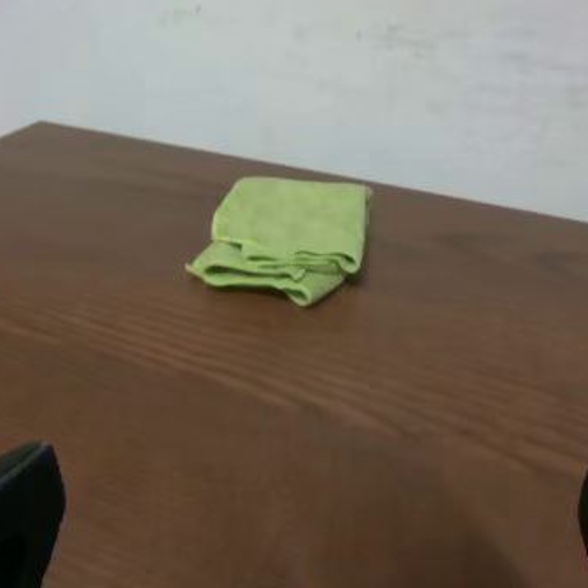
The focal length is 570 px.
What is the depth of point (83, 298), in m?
0.411
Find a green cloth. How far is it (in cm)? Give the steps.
Pixel: (287, 223)
Opposite edges: (212, 230), (363, 249)
Apparent span = √((363 − 212)² + (249 − 230)²) = 152 px
Actual span ≈ 11.7 cm
Distance from the camera = focal length × actual span / apparent span = 570 × 11.7 / 152 = 43.9 cm
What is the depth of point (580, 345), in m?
0.409
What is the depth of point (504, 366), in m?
0.384
